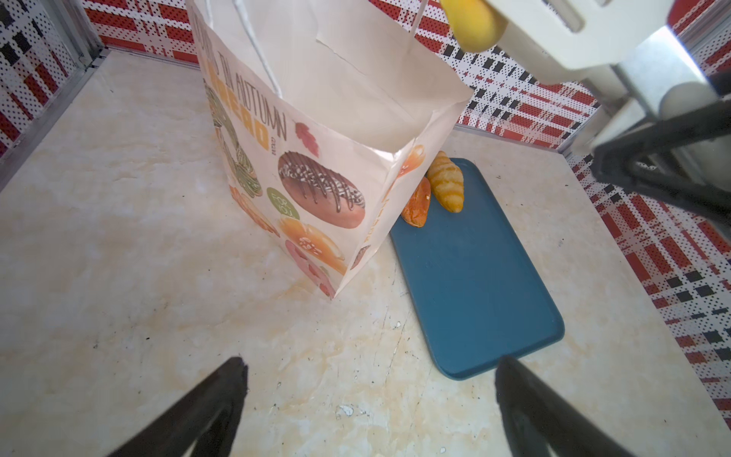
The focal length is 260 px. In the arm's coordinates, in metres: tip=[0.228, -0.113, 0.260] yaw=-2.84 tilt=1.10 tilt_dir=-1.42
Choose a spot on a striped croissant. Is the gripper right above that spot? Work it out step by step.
Striped croissant: at (445, 176)
Going straight down, the gripper lands at: (307, 405)
Gap right in the image ≈ 0.206 m
Gap up in the image ≈ 0.337 m
Image right, in the arm's axes = (cos(yaw), sin(yaw)) = (cos(-2.84), sin(-2.84)) = (-0.955, -0.297)
Image up, in the arm's axes = (-sin(yaw), cos(yaw)) = (0.297, -0.955)
Move = gap right × image right + gap up × image up = 0.206 × (-0.955, -0.297) + 0.337 × (0.297, -0.955) = (-0.097, -0.383) m
New position = tip + move = (0.228, -0.113) + (-0.097, -0.383) = (0.131, -0.496) m
Length of the move = √((-0.097)² + (-0.383)²) = 0.395 m
Lined up (within 0.02 m)? 0.395 ≥ 0.02, so no
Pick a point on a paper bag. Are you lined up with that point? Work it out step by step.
Paper bag: at (328, 151)
Going straight down, the gripper lands at: (307, 405)
Gap right in the image ≈ -0.024 m, ignoring height (the point only appears right of the landing spot because of the viewpoint)
Gap up in the image ≈ 0.110 m
Image right, in the arm's axes = (cos(yaw), sin(yaw)) = (cos(-2.84), sin(-2.84)) = (-0.955, -0.297)
Image up, in the arm's axes = (-sin(yaw), cos(yaw)) = (0.297, -0.955)
Move = gap right × image right + gap up × image up = -0.024 × (-0.955, -0.297) + 0.110 × (0.297, -0.955) = (0.056, -0.098) m
New position = tip + move = (0.228, -0.113) + (0.056, -0.098) = (0.284, -0.211) m
Length of the move = √(0.056² + (-0.098)²) = 0.113 m
Lined up (within 0.02 m)? 0.113 ≥ 0.02, so no
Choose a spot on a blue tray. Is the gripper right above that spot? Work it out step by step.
Blue tray: at (488, 315)
Going straight down, the gripper lands at: (307, 405)
Gap right in the image ≈ 0.271 m
Gap up in the image ≈ 0.115 m
Image right, in the arm's axes = (cos(yaw), sin(yaw)) = (cos(-2.84), sin(-2.84)) = (-0.955, -0.297)
Image up, in the arm's axes = (-sin(yaw), cos(yaw)) = (0.297, -0.955)
Move = gap right × image right + gap up × image up = 0.271 × (-0.955, -0.297) + 0.115 × (0.297, -0.955) = (-0.225, -0.190) m
New position = tip + move = (0.228, -0.113) + (-0.225, -0.190) = (0.003, -0.303) m
Length of the move = √((-0.225)² + (-0.190)²) = 0.294 m
Lined up (within 0.02 m)? 0.294 ≥ 0.02, so no
